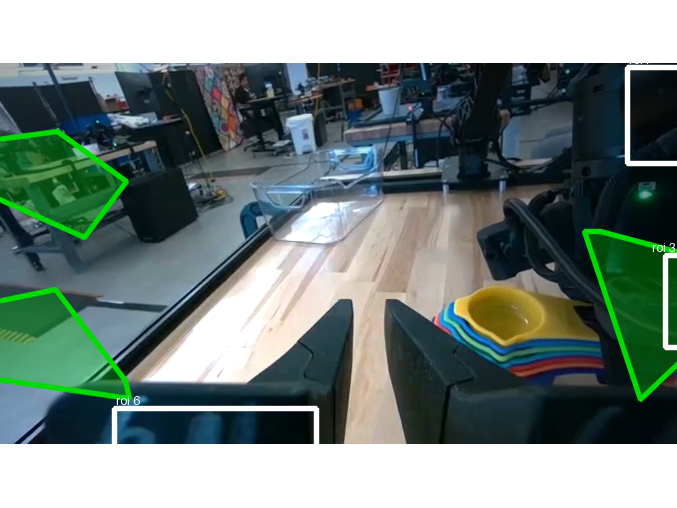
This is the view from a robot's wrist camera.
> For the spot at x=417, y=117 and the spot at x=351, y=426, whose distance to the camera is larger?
spot at x=417, y=117
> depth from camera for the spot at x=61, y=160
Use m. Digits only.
2.29
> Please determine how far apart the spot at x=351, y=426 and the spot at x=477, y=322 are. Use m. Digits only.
0.13
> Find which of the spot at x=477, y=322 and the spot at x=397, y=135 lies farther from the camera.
spot at x=397, y=135
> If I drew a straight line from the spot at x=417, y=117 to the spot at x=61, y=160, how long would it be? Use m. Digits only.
2.34
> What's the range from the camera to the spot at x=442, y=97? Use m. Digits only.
1.93
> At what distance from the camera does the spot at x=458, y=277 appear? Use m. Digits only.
0.43
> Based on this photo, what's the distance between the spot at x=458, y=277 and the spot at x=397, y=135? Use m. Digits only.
1.43
